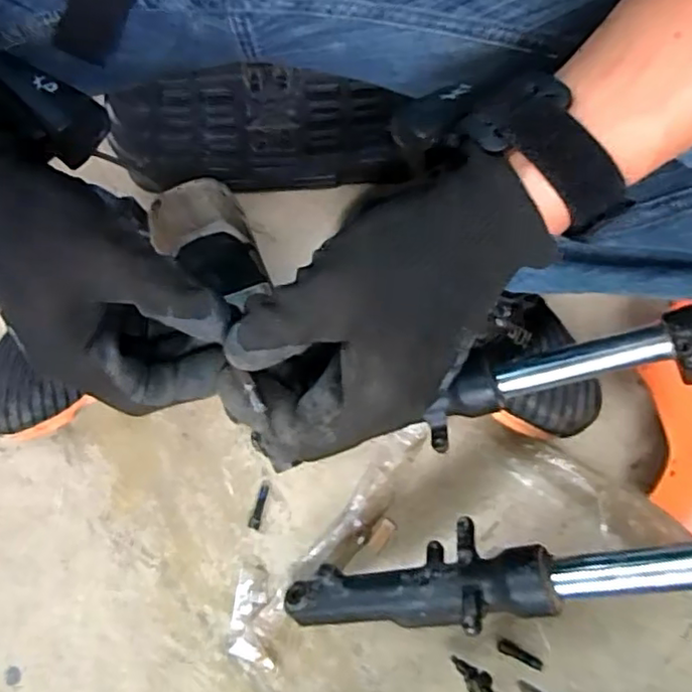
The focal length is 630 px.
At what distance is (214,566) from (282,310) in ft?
1.28

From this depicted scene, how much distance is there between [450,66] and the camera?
34.1 centimetres

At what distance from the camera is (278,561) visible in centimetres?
57.6

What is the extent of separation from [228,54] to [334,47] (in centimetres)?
7.2

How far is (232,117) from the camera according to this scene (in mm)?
514

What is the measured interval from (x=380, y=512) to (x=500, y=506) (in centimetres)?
10.4

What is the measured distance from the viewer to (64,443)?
0.58 metres

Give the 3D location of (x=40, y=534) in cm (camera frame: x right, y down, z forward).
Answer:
(-27.4, 16.5, 56.2)

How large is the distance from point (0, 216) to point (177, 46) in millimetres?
182

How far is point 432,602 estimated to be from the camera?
498mm

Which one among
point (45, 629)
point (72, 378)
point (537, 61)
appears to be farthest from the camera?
point (45, 629)

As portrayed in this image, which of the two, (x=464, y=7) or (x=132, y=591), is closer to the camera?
(x=464, y=7)

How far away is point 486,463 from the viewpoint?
23.98 inches

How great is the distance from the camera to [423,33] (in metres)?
0.33

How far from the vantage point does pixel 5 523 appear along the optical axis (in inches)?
22.04

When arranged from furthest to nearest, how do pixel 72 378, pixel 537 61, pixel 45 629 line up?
pixel 45 629 → pixel 537 61 → pixel 72 378

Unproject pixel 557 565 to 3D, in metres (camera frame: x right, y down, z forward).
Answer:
(0.136, 0.142, 0.470)

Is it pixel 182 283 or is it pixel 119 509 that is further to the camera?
pixel 119 509

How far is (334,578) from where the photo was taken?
51.9 centimetres

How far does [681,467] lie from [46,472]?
1.787 ft

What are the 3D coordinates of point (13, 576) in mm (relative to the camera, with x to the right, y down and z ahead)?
(-293, 199, 554)

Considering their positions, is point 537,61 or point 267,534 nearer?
point 537,61

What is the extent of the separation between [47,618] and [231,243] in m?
0.39
